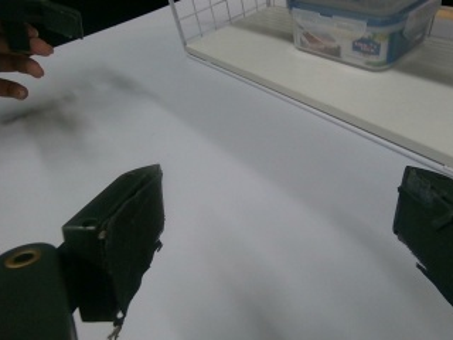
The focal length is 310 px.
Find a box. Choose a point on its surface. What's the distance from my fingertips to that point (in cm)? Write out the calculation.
Where the fingertips would meet: at (272, 187), depth ≈ 11.2 cm
Box: at (360, 38), depth ≈ 26.6 cm
Forward = object depth − fingertip depth = 26.6 − 11.2 = 15.4 cm
Right of the fingertips ≈ 8.8 cm
Down from the fingertips ≈ -12.0 cm
Total distance = √(forward² + right² + down²) = √(15.4² + 8.8² + (-12.0)²) = 21.4 cm
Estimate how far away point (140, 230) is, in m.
0.069
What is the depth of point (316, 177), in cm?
22.0
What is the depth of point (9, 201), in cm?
25.0
